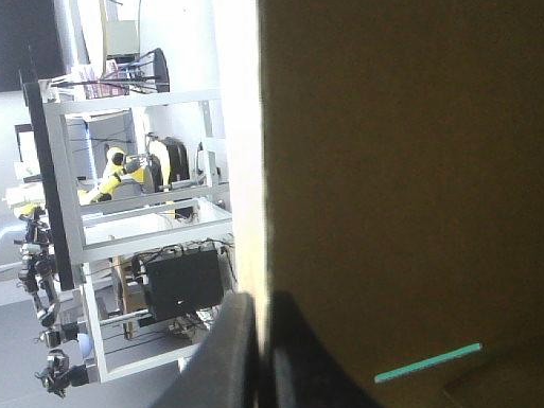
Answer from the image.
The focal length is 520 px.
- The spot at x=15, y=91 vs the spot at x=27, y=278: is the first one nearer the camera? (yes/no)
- No
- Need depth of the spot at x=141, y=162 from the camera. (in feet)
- 18.6 ft
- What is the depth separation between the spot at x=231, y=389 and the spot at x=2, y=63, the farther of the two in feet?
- 14.8 ft
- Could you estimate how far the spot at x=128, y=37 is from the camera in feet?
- 19.4 ft
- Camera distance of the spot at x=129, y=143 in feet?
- 20.0 ft
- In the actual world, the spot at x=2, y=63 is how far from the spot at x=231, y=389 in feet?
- 17.2 ft
